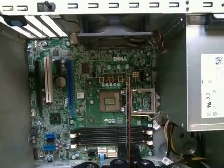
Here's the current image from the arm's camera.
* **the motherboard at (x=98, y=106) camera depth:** 354 mm
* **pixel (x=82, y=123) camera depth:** 354 mm
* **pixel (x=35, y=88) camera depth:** 350 mm
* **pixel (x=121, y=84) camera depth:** 354 mm
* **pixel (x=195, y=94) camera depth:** 212 mm
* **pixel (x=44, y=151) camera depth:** 352 mm
